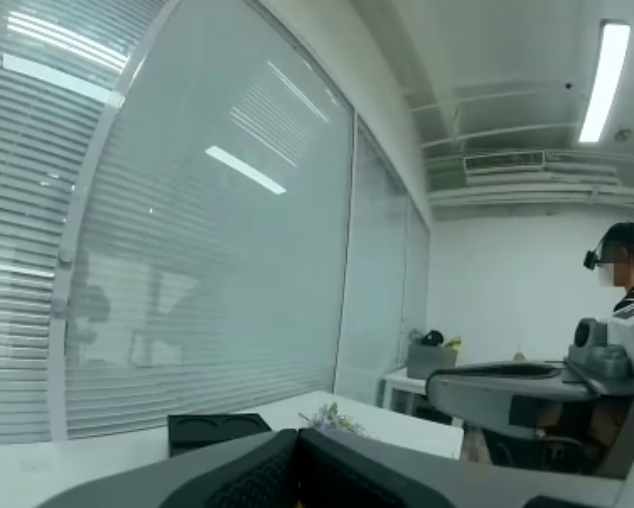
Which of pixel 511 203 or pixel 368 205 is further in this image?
pixel 511 203

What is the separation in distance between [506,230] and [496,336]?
1263 millimetres

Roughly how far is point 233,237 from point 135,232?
0.275 metres

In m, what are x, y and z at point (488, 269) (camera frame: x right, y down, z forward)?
(1.998, 0.103, 2.750)

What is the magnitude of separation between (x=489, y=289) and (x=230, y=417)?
3.115m

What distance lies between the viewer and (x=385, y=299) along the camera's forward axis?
1.693 metres

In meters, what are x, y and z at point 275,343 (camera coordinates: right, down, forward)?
(-0.139, 0.302, 0.816)

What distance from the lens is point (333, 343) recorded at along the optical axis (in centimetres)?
111.8

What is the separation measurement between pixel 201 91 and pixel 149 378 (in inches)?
30.82

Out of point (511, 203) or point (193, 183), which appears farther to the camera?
point (511, 203)

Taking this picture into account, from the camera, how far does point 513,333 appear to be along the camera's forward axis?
2403 mm

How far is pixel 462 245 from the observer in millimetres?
2969

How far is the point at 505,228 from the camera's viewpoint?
2817mm

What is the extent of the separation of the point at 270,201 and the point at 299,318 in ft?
1.418

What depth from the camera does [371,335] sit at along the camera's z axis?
4.866 feet

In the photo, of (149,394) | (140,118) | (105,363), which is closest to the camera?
(105,363)

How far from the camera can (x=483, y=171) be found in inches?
100.58

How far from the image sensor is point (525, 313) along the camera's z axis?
2.421 m

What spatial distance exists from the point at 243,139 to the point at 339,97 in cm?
84.5

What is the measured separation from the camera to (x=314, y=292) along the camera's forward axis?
40.13 inches

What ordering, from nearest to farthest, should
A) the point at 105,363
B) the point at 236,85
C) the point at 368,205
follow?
the point at 105,363 < the point at 236,85 < the point at 368,205

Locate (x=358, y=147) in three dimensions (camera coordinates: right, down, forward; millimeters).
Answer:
(240, -617, 1478)

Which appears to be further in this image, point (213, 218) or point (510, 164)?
point (510, 164)
